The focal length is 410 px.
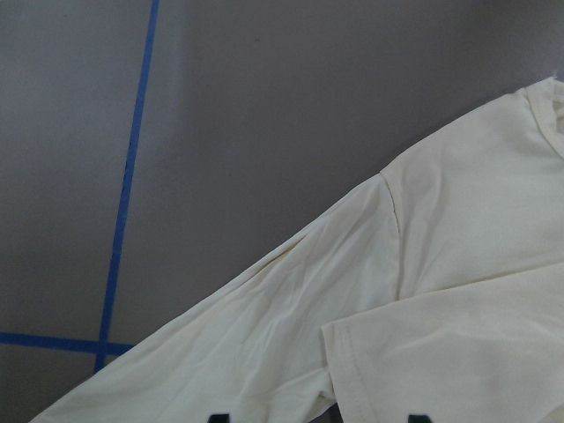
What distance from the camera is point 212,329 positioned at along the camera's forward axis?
0.32 metres

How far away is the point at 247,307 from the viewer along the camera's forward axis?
1.045 ft

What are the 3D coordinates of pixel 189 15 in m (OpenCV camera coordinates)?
(-0.096, -0.198, 0.415)

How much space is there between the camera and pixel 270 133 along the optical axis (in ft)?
1.16

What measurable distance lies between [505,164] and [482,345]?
12.7cm

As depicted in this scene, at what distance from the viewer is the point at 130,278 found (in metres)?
0.36

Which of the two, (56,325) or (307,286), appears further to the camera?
(56,325)

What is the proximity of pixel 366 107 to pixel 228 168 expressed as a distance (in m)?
0.13

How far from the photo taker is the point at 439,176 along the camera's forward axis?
302 millimetres

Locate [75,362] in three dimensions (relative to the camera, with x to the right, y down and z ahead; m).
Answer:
(-0.180, 0.132, 0.352)

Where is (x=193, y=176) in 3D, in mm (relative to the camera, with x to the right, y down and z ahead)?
(-80, -30, 365)

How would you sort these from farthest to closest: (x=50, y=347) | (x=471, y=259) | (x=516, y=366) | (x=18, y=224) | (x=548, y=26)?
(x=18, y=224)
(x=50, y=347)
(x=548, y=26)
(x=471, y=259)
(x=516, y=366)

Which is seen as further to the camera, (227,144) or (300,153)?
(227,144)

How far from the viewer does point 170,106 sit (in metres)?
0.39

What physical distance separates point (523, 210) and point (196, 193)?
25.4 cm

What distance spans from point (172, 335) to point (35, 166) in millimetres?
242

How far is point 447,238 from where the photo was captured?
0.29 metres

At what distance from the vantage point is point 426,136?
12.42 inches

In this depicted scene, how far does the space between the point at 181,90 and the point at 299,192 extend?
6.39 inches

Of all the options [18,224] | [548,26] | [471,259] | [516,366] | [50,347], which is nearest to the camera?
[516,366]

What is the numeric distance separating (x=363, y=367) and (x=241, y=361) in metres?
0.09

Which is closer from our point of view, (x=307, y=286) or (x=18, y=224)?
(x=307, y=286)

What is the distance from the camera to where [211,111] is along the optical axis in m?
0.38
